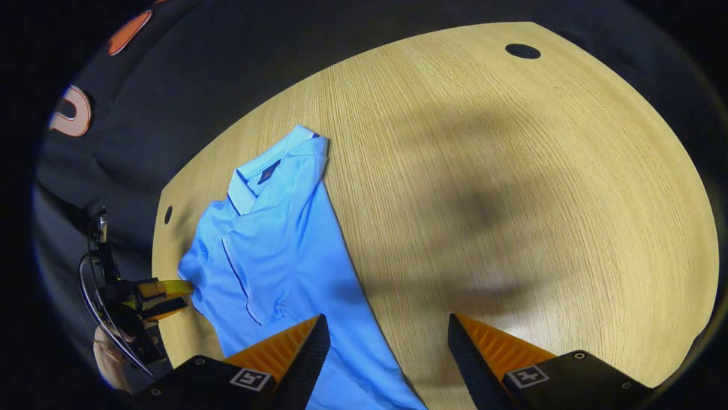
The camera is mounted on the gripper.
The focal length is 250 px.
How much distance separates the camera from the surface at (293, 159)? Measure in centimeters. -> 26.6 centimeters
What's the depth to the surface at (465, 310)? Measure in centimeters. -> 16.2 centimeters
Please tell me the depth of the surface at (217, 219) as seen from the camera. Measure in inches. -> 12.8 inches
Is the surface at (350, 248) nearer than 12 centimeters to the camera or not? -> nope
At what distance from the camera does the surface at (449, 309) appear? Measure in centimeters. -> 16.8 centimeters
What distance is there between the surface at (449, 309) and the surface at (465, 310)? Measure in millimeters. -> 14 millimeters
